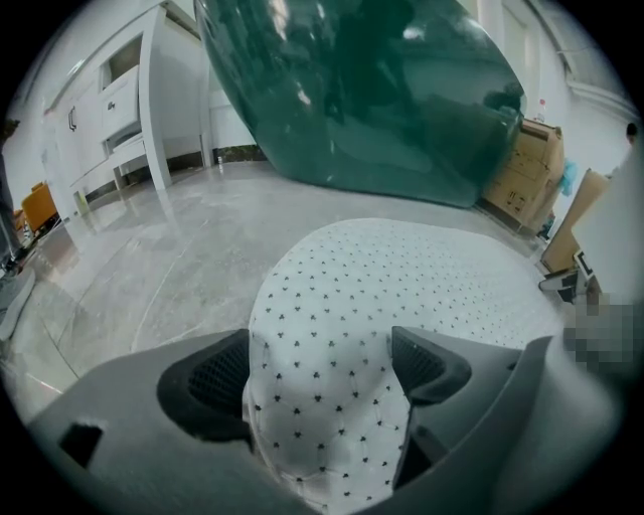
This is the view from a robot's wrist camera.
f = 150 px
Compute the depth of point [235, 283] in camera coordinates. 0.136 m
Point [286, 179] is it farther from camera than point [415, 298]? yes
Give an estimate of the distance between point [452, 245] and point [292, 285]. 0.278 m
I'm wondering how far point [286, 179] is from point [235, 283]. 0.390 m
